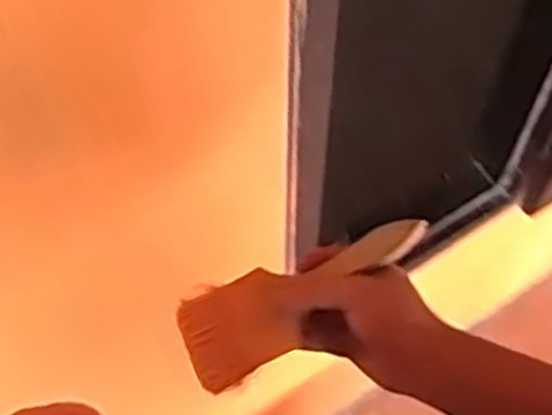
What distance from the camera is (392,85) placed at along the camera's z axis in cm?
137.6

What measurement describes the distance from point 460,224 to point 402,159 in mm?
143

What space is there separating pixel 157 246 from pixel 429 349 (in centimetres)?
74.9

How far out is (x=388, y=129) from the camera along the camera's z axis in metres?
1.386

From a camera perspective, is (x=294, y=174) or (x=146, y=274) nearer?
(x=294, y=174)

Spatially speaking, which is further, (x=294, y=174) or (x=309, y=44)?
(x=294, y=174)

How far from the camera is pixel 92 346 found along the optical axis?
1287 mm

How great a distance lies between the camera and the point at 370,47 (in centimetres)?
136.7

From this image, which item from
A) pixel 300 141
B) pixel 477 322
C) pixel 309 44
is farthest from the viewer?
pixel 477 322

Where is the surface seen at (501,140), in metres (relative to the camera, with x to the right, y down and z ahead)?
(0.339, -0.101, 1.295)

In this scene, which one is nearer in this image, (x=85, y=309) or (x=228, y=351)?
(x=228, y=351)

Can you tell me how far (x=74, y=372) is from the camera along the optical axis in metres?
1.283

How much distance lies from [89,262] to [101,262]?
0.061 feet

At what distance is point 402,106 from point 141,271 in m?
0.489

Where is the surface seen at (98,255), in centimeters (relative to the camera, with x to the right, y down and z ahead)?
(-25.9, 7.0, 123.7)

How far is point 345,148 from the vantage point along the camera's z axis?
137.3 centimetres

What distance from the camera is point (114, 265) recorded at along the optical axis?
1.248 meters

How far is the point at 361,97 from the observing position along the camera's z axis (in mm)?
1367

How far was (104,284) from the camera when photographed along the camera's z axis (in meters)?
1.252

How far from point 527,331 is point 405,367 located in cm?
151.8

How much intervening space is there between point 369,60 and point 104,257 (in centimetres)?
51.8

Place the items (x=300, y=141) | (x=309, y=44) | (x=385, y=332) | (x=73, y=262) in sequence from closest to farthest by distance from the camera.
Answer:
1. (x=385, y=332)
2. (x=309, y=44)
3. (x=300, y=141)
4. (x=73, y=262)

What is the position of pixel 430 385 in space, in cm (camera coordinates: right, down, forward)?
(10.0, 11.5, 55.1)
